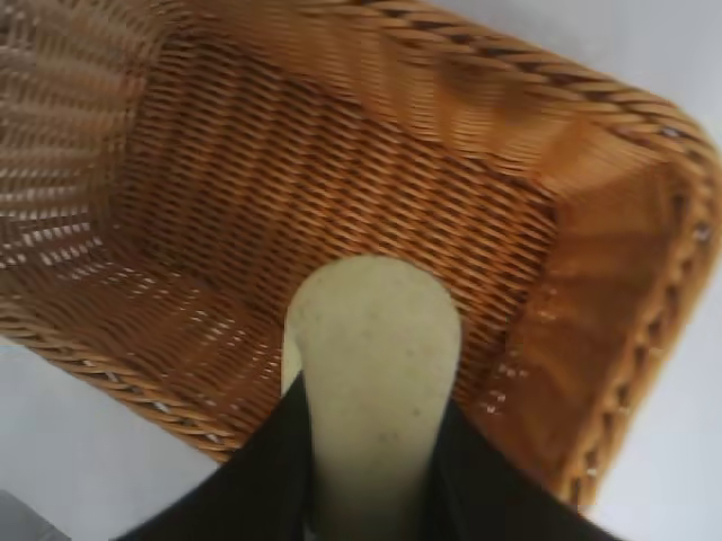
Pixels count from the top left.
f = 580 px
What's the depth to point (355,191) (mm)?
From the lens, point (355,191) is about 282 millimetres away.

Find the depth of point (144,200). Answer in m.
The camera sees point (144,200) at a depth of 0.304 metres.

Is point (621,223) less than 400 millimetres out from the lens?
Yes

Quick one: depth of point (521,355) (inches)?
Point (521,355) is at a depth of 10.1 inches.

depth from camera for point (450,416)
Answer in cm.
The camera sees point (450,416) at a depth of 9.6 centimetres.

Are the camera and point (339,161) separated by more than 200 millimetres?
Yes

